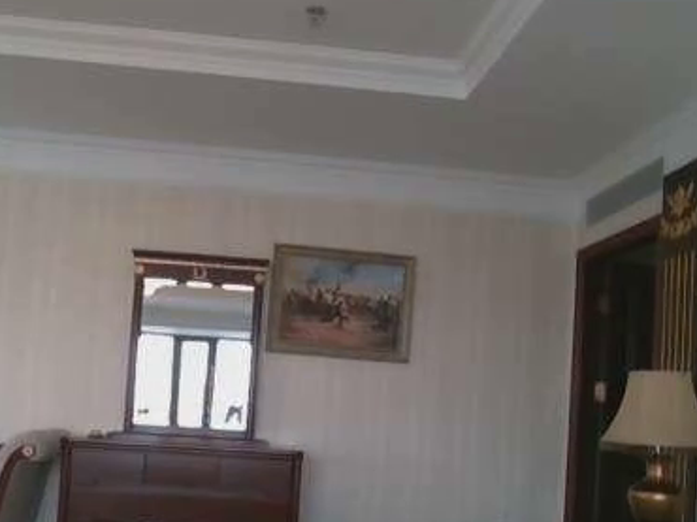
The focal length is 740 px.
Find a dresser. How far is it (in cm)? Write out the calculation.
Pixel: (219, 500)
Endpoints: (61, 497), (299, 499)
Apparent span = sqrt((299 - 61)^2 + (499 - 497)^2) = 238 px
True span ≈ 112.8 cm
Depth = focal length * true span / apparent span = 740 * 112.8 / 238 = 350.7 cm
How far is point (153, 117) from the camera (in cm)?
369.8
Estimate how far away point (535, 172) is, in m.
4.150
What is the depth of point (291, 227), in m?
4.135
